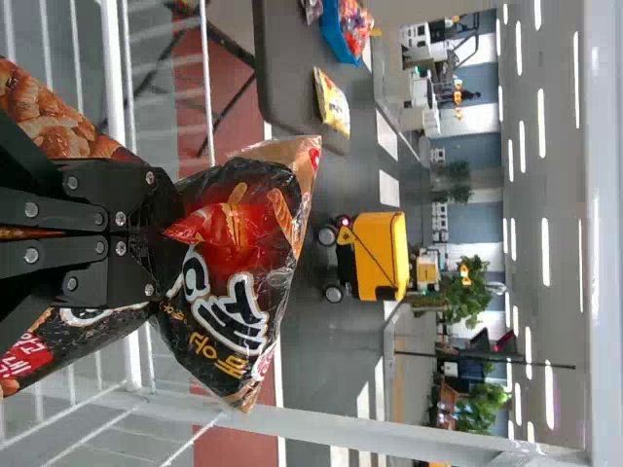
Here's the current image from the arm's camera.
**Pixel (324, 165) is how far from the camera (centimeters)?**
369.2 cm

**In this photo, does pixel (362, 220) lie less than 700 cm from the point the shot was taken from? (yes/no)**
yes

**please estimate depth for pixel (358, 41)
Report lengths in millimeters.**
1431 mm

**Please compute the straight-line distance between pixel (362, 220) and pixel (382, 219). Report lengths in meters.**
0.162 m

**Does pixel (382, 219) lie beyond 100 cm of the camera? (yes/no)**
yes

